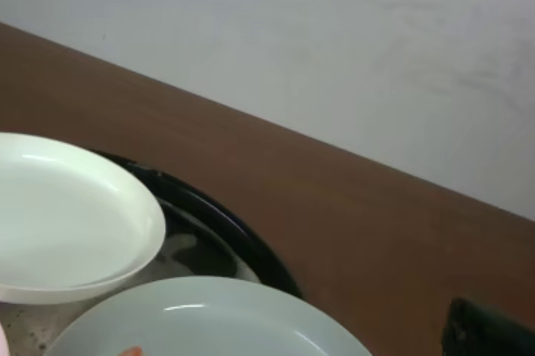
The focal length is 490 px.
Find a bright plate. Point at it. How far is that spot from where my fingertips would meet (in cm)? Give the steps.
Where the fingertips would meet: pixel (207, 319), depth: about 9.5 cm
Bright plate: pixel (245, 349), depth: about 30.7 cm
Forward = object depth - fingertip depth = 30.7 - 9.5 = 21.2 cm
Right of the fingertips: about 2.3 cm
Down from the fingertips: about 9.8 cm
Total distance = sqrt(forward^2 + right^2 + down^2) = sqrt(21.2^2 + 2.3^2 + 9.8^2) = 23.5 cm
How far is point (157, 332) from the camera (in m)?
0.30
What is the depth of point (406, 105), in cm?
57.9
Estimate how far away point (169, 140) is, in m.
0.53
